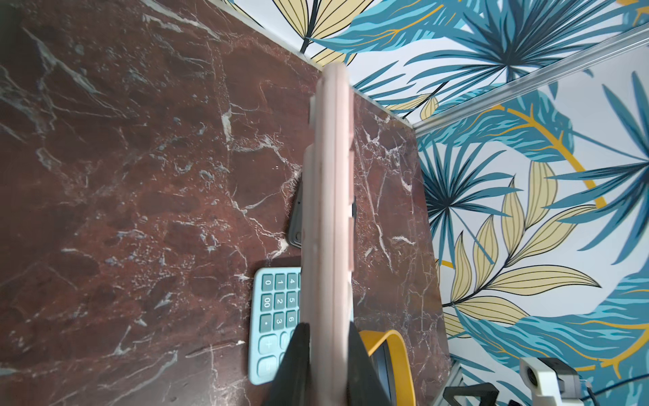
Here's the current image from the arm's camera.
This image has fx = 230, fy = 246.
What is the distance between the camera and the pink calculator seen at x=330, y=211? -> The camera is 7 cm from the pink calculator seen at x=330, y=211.
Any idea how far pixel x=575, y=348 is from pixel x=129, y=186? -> About 92 cm apart.
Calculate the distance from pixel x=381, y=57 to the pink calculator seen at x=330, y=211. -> roughly 53 cm
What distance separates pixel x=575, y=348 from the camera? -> I'd say 54 cm.
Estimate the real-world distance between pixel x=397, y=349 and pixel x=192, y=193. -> roughly 39 cm
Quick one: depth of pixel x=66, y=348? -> It's roughly 17 cm from the lens.
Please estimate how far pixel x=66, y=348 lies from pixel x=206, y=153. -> I'd say 19 cm.
